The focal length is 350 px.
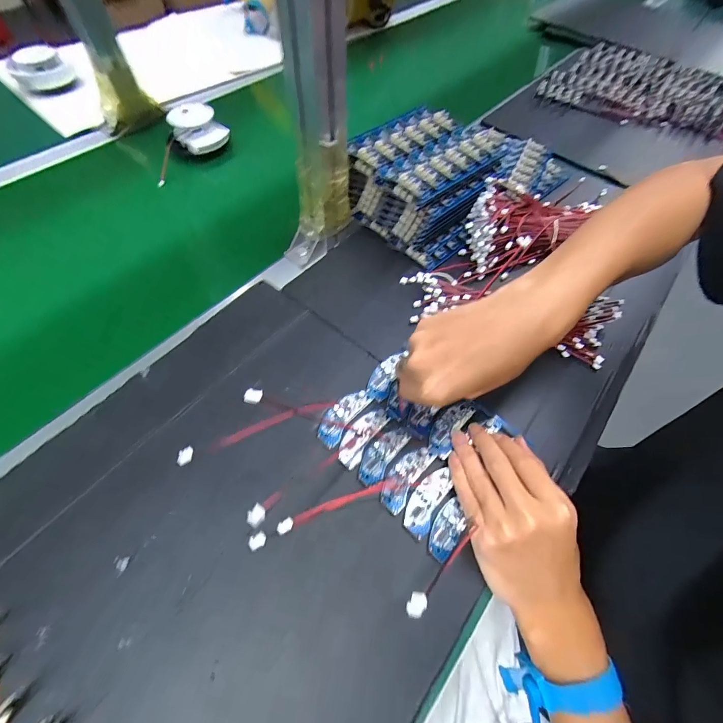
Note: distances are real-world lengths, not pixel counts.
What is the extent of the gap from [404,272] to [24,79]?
782 mm

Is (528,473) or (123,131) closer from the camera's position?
(528,473)

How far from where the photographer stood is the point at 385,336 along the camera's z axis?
394 millimetres

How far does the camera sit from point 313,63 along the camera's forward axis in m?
0.293

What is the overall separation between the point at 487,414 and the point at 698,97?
833 millimetres

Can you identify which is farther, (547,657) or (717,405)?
(717,405)

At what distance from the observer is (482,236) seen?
41.9cm

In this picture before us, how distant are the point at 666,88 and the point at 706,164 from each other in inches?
24.94

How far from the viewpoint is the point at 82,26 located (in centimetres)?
48.3

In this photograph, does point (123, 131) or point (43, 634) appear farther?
point (123, 131)

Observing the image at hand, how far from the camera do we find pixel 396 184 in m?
0.392

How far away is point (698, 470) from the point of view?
295mm

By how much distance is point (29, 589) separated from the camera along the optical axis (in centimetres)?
25.9

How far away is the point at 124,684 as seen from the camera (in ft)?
0.770

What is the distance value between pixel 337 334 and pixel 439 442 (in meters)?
0.157

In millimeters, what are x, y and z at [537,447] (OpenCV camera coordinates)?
(166, 81, 331)

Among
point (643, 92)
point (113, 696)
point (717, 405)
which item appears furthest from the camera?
point (643, 92)

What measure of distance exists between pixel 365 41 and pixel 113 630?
1351 millimetres

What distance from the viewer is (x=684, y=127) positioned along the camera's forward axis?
65.5 centimetres

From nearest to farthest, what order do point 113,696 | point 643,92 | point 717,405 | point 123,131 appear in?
point 113,696 → point 717,405 → point 123,131 → point 643,92

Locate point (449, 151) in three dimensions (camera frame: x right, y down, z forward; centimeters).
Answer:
(10.5, -25.0, 41.8)

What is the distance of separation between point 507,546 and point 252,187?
0.651m

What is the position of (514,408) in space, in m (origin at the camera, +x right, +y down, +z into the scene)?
(0.156, 0.047, 0.358)
